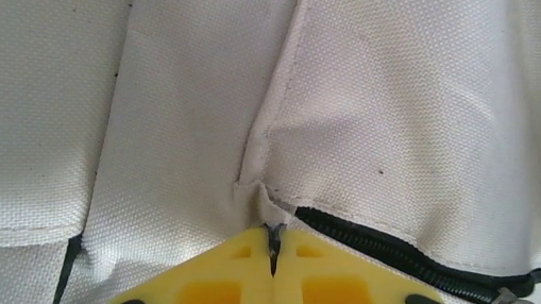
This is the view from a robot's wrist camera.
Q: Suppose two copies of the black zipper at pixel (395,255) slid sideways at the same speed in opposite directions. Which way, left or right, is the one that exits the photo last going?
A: left
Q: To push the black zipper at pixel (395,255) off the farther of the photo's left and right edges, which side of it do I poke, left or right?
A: right
